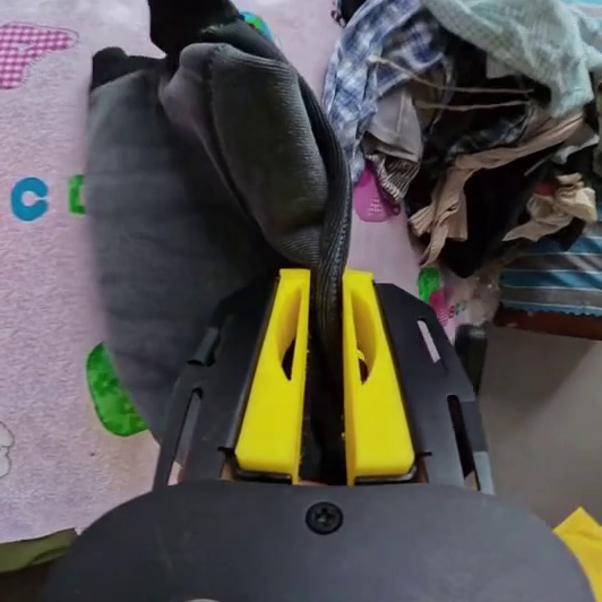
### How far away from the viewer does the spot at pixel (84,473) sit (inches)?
13.3 in.

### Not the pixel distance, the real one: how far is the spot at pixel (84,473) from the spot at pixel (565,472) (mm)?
2698 mm.

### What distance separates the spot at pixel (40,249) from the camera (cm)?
29.0 cm.

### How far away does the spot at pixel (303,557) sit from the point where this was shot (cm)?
4.5 cm.

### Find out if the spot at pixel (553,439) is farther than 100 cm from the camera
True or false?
True.

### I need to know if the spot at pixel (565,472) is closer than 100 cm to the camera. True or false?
False.

